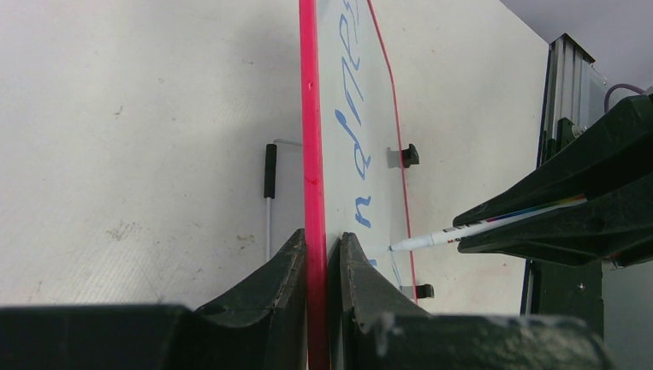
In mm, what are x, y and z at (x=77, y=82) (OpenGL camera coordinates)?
(-205, 84, -311)

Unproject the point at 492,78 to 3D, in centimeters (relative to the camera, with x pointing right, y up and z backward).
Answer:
(25.7, 16.4, -56.5)

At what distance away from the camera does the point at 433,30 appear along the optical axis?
21.08 inches

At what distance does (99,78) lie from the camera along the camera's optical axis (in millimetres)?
320

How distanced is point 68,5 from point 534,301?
0.596 metres

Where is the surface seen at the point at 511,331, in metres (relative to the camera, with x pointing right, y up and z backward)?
(0.017, -0.013, -0.032)

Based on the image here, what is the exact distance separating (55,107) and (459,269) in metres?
0.423

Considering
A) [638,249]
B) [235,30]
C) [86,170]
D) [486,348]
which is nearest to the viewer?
[486,348]

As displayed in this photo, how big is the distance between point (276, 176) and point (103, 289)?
16.8 centimetres

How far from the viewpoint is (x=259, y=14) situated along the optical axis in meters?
0.410

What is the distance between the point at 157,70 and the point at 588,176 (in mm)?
345

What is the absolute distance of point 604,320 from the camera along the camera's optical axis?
0.513 meters

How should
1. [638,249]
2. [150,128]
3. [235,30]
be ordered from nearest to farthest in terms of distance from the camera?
[638,249], [150,128], [235,30]

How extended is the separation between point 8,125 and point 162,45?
0.454 feet

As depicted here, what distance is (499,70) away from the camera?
1.900ft

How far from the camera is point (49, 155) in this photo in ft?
0.943

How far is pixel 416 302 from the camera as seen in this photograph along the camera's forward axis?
378 millimetres

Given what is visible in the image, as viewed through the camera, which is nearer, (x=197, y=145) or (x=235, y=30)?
(x=197, y=145)

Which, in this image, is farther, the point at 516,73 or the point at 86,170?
the point at 516,73

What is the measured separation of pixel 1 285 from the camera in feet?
0.829

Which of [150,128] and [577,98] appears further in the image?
[577,98]

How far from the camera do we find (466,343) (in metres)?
0.032

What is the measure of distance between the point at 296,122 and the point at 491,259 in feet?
0.960
